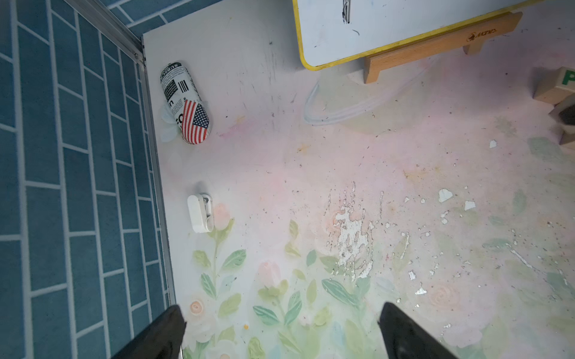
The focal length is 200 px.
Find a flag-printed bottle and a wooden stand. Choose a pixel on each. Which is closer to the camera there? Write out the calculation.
Flag-printed bottle: at (184, 101), depth ≈ 36.9 cm
Wooden stand: at (470, 36), depth ≈ 27.3 cm
Depths: 27.3 < 36.9
Closer to the camera: wooden stand
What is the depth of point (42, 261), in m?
0.250
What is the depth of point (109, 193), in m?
0.355
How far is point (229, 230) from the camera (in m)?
0.366
